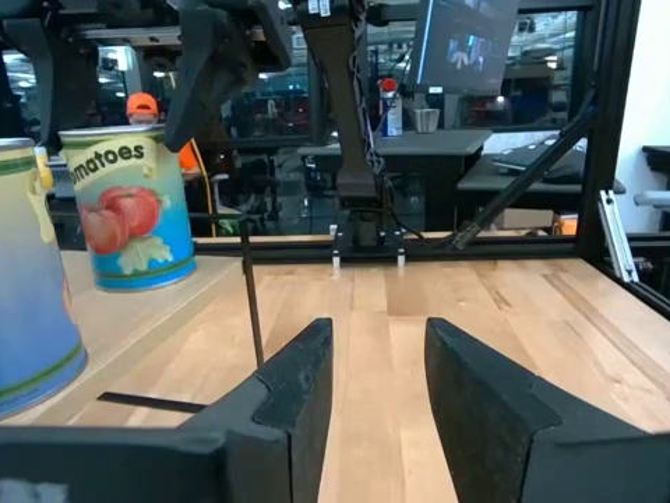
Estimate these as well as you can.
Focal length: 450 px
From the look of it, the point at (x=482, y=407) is 2.9 inches from the camera.
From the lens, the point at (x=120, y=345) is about 8.6 inches away.
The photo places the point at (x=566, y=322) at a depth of 21.0 inches.
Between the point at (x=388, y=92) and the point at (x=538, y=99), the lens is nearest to the point at (x=388, y=92).
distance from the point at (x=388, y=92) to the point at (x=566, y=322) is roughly 38.9 inches
